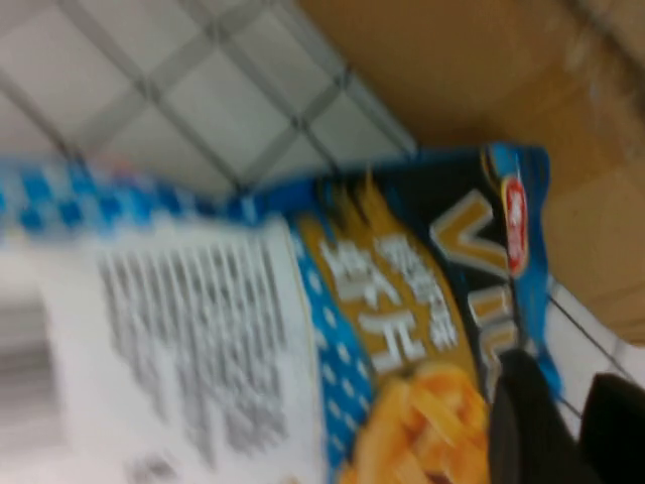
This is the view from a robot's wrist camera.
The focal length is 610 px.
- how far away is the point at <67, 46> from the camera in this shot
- Approx. 0.229 meters.
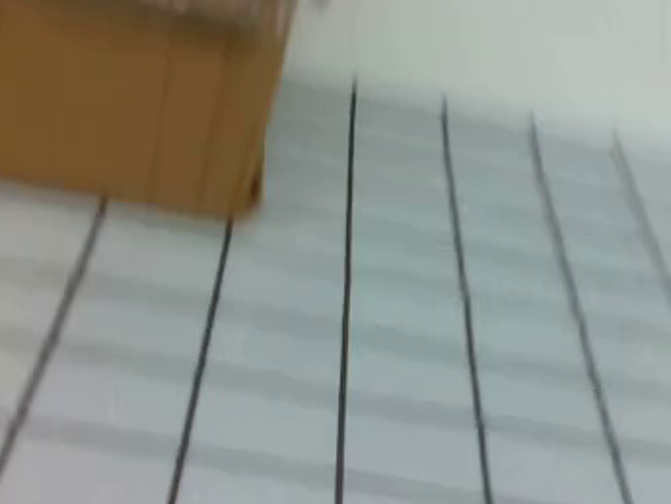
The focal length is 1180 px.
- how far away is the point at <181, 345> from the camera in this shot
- Approx. 0.400 meters.
